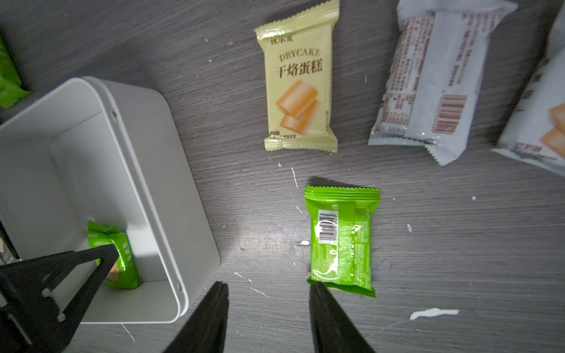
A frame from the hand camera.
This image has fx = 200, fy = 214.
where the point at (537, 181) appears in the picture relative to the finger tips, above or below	above
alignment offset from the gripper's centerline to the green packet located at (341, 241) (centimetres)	right: 5.0, down: 2.2
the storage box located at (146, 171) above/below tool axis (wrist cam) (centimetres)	up: 3.0
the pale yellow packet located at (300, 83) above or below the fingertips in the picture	above
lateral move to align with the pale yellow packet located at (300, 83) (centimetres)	right: 1.6
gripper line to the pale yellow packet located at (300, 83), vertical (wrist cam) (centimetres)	up: 8.1
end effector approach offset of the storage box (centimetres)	6.1
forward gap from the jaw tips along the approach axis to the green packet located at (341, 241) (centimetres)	5.4
